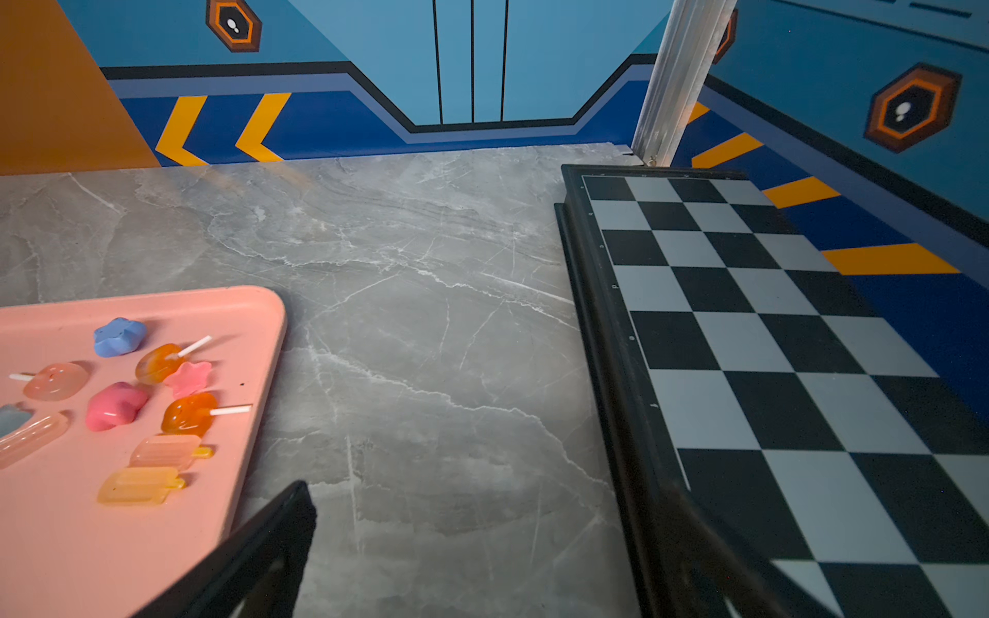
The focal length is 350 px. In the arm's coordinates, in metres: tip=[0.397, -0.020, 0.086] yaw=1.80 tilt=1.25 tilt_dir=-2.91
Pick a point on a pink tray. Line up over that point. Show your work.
Pink tray: at (90, 559)
Spot straight below the gripper: (483, 560)
Offset right in the image ≈ -0.161 m
Offset up in the image ≈ -0.003 m
Image right, in the arm's axes = (cos(yaw), sin(yaw)) = (cos(1.80), sin(1.80)) = (-0.227, 0.974)
Image up, in the arm's axes = (-sin(yaw), cos(yaw)) = (-0.974, -0.227)
Move = offset right × image right + offset up × image up = -0.161 × (-0.227, 0.974) + (-0.003) × (-0.974, -0.227) = (0.039, -0.156) m
Target = tip + move = (0.397, -0.020) + (0.039, -0.156) = (0.436, -0.176) m
Distance to move = √(0.039² + (-0.156)²) = 0.161 m
Lined up before moving (within 0.02 m)? 0.161 ≥ 0.02, so no
